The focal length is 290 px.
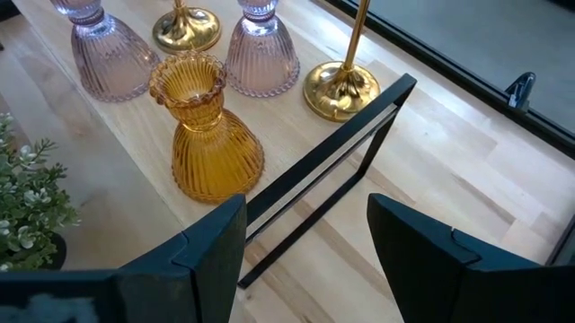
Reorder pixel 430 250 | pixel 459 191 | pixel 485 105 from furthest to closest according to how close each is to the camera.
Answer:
1. pixel 485 105
2. pixel 459 191
3. pixel 430 250

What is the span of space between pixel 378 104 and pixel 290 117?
0.071 m

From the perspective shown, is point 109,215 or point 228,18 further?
point 109,215

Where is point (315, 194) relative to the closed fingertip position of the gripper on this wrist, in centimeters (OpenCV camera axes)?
(2.7, 2.4, 26.1)

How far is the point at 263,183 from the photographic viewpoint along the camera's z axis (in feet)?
0.714

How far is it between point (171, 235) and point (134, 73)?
18.8cm

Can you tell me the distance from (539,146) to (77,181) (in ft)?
2.072

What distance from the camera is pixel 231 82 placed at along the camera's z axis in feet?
0.846

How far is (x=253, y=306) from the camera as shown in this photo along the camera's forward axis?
0.308 meters

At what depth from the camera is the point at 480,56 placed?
1649mm

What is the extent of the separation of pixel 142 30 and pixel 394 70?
373 mm

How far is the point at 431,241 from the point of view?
70 millimetres

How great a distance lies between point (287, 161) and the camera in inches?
8.89

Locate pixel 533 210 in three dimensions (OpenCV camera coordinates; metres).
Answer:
(0.312, 0.063, 0.365)

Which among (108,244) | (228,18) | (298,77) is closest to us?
(298,77)

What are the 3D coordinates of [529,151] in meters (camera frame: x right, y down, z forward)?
(0.343, -0.013, 0.408)

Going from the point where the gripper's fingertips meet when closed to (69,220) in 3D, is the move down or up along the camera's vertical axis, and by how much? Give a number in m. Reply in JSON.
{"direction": "down", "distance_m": 0.029}

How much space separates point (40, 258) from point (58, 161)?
219 mm

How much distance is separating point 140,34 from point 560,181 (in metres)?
0.542

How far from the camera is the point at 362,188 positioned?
14.77 inches

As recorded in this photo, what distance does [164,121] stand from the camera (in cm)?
24.1

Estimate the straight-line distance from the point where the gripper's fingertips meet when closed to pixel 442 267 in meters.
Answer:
0.050

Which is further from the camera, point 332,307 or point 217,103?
point 332,307

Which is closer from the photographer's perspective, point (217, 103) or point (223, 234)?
point (223, 234)

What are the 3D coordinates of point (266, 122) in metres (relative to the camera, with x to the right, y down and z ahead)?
(-0.017, -0.032, 0.242)

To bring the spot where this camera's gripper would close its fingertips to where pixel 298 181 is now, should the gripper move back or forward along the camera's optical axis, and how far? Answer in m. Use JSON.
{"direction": "forward", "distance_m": 0.074}

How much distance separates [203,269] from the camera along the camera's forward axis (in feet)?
0.201
